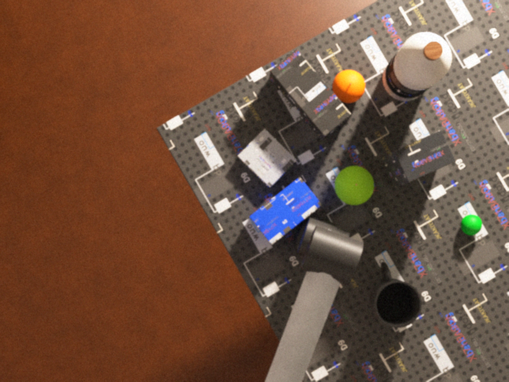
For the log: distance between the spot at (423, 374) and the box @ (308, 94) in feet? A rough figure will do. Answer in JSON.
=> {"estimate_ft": 2}
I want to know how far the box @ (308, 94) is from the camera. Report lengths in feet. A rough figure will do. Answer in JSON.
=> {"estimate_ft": 6}
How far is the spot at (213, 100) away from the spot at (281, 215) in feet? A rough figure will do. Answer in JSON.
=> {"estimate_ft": 1}
